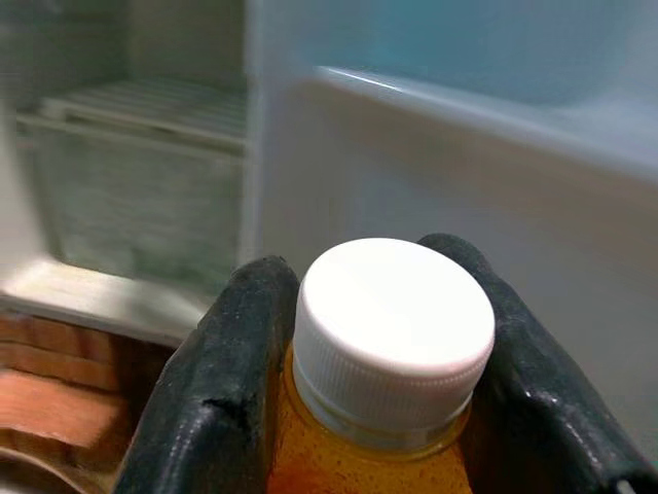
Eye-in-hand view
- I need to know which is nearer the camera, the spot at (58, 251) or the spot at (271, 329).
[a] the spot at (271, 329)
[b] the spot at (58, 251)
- [a] the spot at (271, 329)
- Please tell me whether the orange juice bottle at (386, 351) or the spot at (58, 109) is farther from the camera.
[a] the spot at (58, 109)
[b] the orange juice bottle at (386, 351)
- [a] the spot at (58, 109)
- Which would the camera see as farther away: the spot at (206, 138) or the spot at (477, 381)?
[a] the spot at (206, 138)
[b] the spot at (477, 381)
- [a] the spot at (206, 138)
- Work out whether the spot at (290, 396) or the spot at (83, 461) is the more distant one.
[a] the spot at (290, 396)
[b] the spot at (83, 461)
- [b] the spot at (83, 461)
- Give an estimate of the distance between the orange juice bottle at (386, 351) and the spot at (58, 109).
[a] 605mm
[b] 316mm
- [a] 605mm
